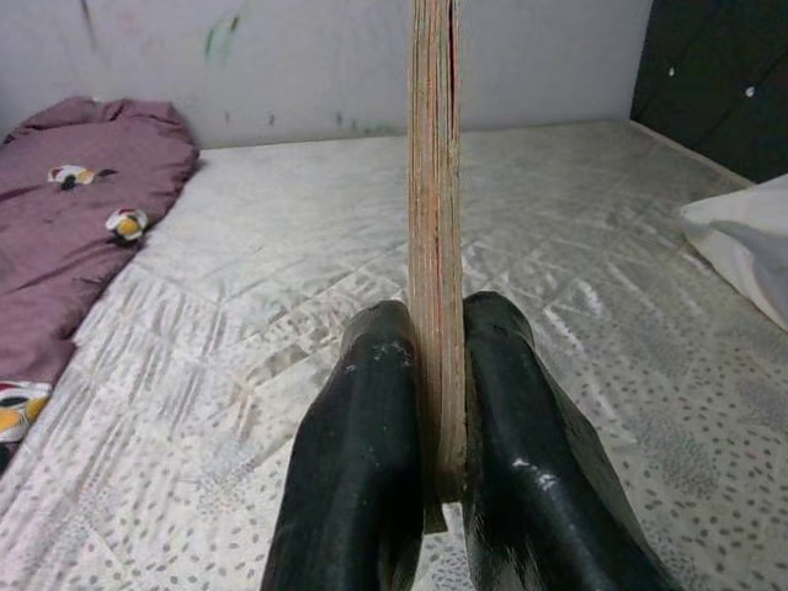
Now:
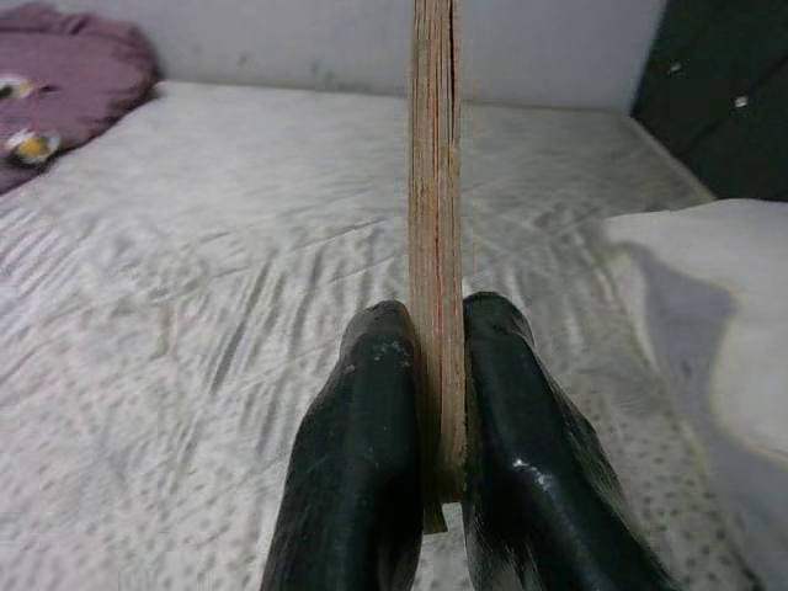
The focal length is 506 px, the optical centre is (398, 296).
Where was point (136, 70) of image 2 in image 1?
[184, 144]
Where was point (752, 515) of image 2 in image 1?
out of view
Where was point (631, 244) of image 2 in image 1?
[717, 223]
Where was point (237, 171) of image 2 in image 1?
[320, 219]
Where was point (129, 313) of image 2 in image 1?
[306, 354]
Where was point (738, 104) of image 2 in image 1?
[748, 93]
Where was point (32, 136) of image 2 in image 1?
[126, 215]
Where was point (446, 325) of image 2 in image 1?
moved
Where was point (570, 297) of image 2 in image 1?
[672, 277]
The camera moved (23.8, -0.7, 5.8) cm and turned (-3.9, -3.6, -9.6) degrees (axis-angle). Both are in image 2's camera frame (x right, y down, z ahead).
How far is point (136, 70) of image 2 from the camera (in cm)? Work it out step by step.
In image 1: (184, 144)
Lens distortion: small
Without the rotation = (184, 144) rotated by (3.9, 3.6, 9.6) degrees = (247, 78)
Parallax in x = 247 - 136 = 111 px
Pixels from centre = 247 - 398 = -151 px
Depth = (focal length * move right - pixels from centre * move ahead) / parallax = (506 * 23.8 - (-151) * 5.8) / 111 = (12042.8 - (-875.8)) / 111 = 12918.6 / 111 = 116.4 cm
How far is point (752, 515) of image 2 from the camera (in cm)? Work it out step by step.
In image 1: out of view, so can't triangulate
Depth by eye: about 39.5 cm
